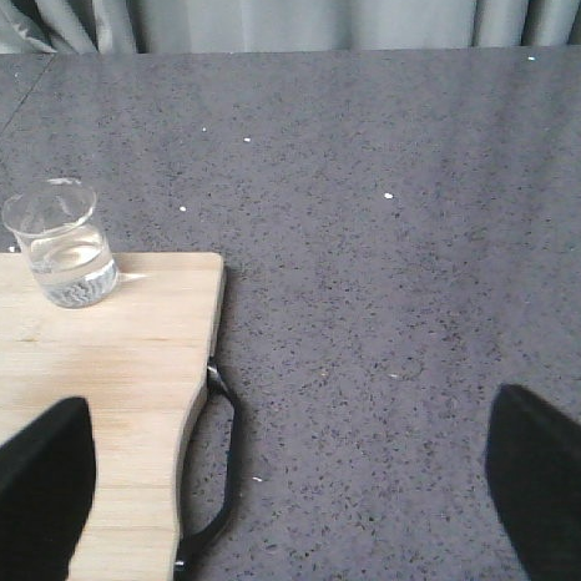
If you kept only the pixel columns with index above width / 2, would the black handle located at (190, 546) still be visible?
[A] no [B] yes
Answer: [A] no
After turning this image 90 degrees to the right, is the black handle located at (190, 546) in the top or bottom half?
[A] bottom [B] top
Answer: [B] top
